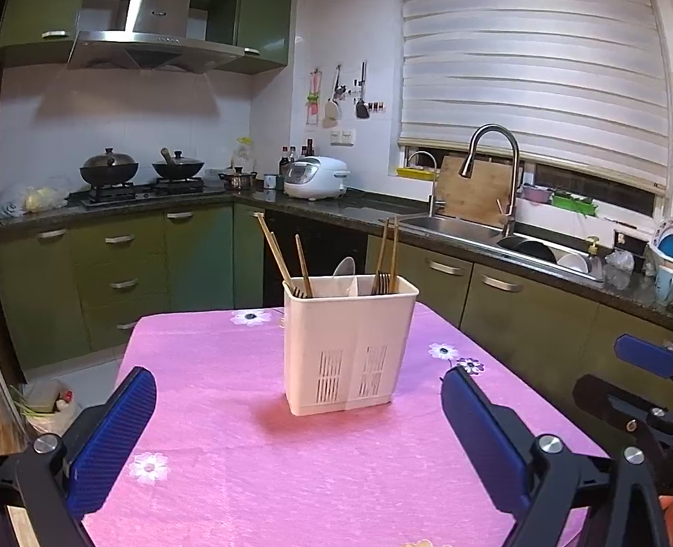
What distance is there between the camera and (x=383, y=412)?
0.415m

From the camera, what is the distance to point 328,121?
1959 millimetres

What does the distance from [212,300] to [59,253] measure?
0.908 m

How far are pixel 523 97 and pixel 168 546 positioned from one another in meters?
1.794

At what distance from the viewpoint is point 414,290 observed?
1.290ft

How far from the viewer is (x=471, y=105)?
1.455m

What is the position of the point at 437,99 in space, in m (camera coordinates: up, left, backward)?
(0.876, -0.535, -1.566)

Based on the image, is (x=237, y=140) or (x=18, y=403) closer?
(x=18, y=403)

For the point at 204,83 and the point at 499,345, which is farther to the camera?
the point at 204,83

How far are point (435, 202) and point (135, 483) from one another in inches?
59.01

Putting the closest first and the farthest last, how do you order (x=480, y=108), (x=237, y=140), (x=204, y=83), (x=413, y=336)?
(x=413, y=336), (x=480, y=108), (x=204, y=83), (x=237, y=140)

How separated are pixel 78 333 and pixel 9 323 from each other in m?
0.369

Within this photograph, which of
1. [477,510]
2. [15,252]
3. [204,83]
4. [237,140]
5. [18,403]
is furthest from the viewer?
[237,140]

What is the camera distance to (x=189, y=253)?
1.672 meters

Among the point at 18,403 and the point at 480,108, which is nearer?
the point at 18,403

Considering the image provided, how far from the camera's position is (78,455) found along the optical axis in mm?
58

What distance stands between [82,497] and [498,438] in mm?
105

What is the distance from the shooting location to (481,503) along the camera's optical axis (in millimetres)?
277

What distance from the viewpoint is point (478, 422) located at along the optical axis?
88mm

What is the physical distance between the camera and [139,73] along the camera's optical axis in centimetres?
160.8

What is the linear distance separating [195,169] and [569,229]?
6.227 feet

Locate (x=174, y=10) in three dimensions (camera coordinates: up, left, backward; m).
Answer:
(1.483, 0.852, -1.369)

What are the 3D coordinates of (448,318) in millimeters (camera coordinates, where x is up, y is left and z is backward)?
(-142, -362, -1082)
